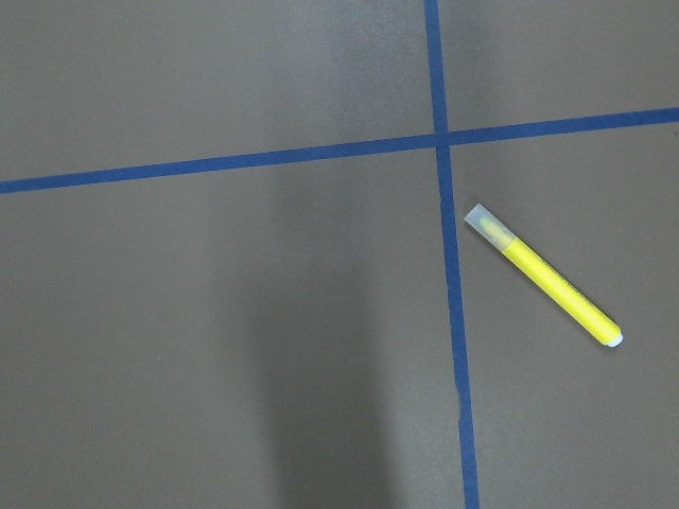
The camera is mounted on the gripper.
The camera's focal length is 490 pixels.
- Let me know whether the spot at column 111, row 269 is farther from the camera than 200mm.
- Yes
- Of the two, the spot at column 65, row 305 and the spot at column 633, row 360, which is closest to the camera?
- The spot at column 633, row 360
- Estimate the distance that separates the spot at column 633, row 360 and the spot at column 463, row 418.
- Around 125mm
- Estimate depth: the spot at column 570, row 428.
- Around 344mm
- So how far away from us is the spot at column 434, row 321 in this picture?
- Around 359mm
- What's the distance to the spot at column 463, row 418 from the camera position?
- Around 354mm
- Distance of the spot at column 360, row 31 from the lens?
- Around 372mm
